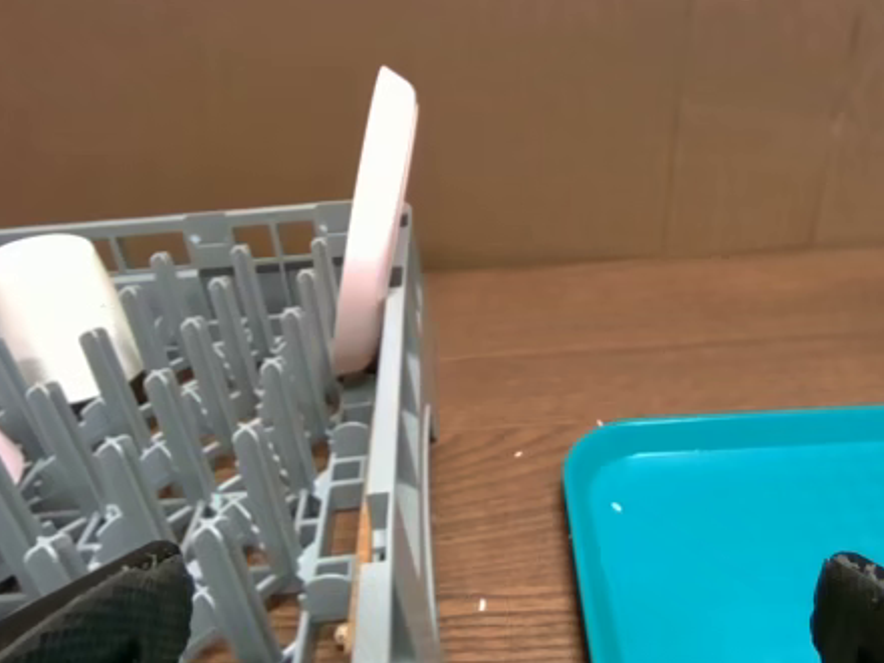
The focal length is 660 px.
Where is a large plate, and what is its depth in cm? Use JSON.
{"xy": [374, 215], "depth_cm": 31.4}
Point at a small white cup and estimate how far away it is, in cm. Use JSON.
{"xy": [49, 308], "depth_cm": 36.4}
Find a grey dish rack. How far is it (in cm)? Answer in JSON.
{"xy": [388, 489], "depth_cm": 20.9}
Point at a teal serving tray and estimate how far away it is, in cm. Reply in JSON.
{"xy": [866, 489], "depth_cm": 33.9}
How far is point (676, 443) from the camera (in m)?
0.37
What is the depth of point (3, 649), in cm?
6.2
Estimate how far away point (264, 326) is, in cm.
47.5
